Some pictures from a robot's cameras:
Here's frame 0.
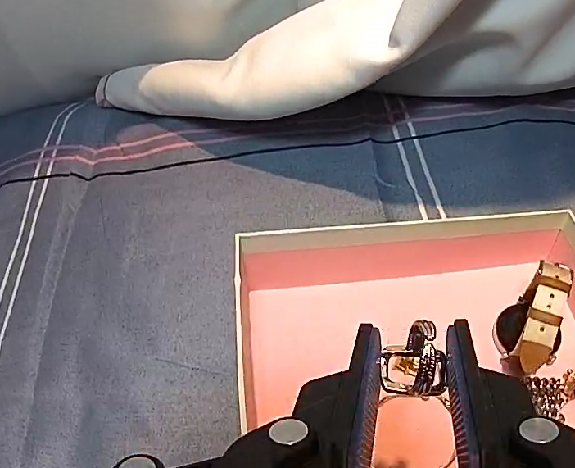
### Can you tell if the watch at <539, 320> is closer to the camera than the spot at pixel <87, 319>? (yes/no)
Yes

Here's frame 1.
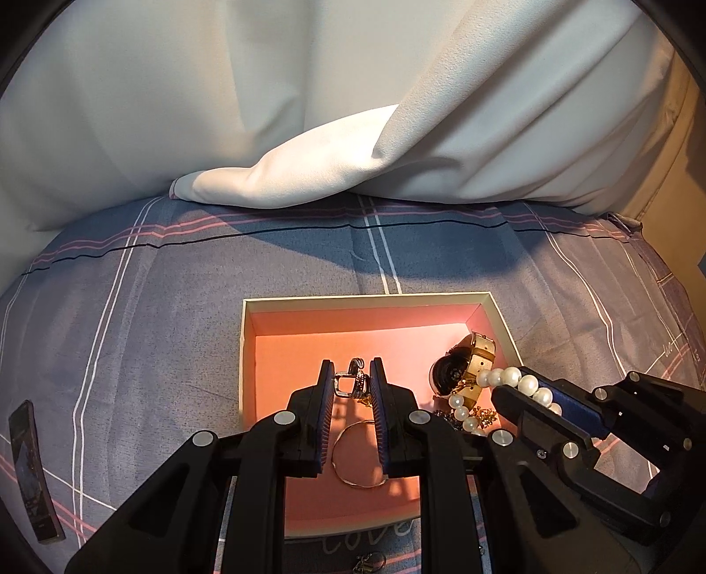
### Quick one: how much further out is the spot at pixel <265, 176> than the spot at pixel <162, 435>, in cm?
Approx. 7 centimeters

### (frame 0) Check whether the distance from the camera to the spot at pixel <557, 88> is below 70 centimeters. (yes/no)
Yes

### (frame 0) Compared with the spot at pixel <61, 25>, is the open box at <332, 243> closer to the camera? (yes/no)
Yes

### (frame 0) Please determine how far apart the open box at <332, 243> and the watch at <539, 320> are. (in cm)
Approx. 12 centimeters

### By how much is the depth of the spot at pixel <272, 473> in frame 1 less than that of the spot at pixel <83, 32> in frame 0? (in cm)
32 centimeters

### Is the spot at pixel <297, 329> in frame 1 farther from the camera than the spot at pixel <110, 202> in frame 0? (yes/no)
No

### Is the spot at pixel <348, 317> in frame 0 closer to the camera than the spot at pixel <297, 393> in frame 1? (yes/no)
No

